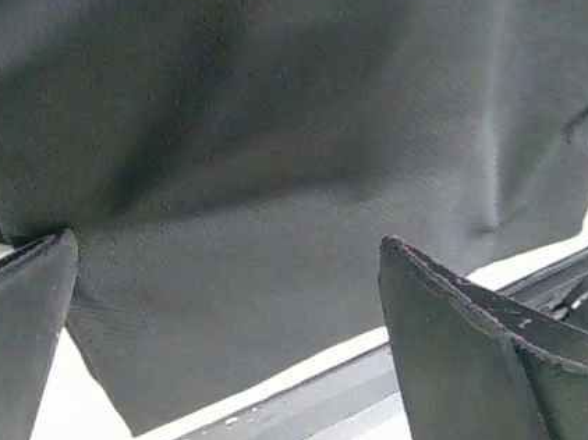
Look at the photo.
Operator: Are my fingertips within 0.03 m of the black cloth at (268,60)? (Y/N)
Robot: N.
